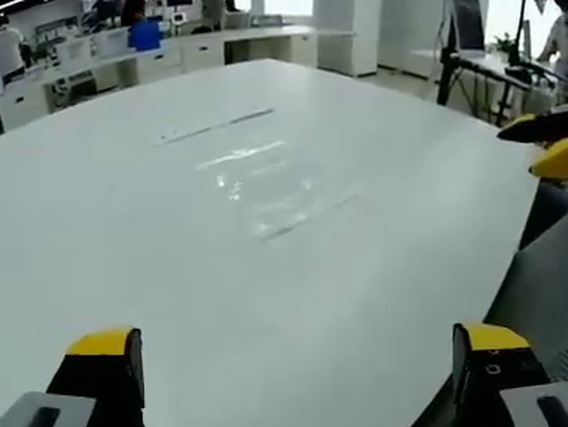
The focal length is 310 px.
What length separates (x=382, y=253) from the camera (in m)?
0.325

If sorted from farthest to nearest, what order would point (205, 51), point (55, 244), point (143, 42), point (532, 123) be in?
point (205, 51), point (143, 42), point (55, 244), point (532, 123)

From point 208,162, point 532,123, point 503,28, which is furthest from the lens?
point 503,28

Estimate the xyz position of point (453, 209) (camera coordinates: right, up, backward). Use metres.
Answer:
(0.238, 0.002, -0.384)

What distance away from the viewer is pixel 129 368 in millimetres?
78

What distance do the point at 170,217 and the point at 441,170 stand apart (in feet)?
1.423

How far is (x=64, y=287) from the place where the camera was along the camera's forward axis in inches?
10.69

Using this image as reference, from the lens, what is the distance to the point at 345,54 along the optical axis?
4069 millimetres

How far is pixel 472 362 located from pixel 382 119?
0.665 metres

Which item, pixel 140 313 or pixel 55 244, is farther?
pixel 55 244

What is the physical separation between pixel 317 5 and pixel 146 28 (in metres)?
3.344

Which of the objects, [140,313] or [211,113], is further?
[211,113]

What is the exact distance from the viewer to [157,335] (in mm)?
243

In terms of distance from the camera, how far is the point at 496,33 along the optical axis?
116.63 inches

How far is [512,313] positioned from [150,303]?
0.373 meters

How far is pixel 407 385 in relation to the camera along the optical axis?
0.665ft

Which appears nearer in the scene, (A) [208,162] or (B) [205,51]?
(A) [208,162]

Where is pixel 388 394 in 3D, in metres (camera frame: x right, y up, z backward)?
(0.080, -0.143, -0.199)

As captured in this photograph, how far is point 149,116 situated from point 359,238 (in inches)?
24.28

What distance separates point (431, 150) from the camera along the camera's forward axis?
535mm

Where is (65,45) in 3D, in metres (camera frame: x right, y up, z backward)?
(-1.561, 1.138, -1.496)

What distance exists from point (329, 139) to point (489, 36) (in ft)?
14.548

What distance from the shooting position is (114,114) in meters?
0.722
